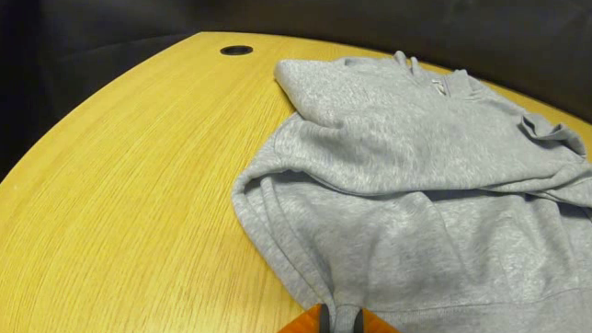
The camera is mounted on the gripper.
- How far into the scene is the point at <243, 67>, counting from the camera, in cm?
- Its depth is about 38.1 cm.
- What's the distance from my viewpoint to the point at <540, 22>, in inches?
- Estimated at 14.0 in.
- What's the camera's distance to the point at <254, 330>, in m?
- I'd say 0.131 m.
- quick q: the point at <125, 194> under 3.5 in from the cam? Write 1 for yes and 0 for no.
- 0
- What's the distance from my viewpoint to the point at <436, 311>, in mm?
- 129 mm.
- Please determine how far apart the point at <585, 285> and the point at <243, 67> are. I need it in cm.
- Straight line: 47.0 cm.
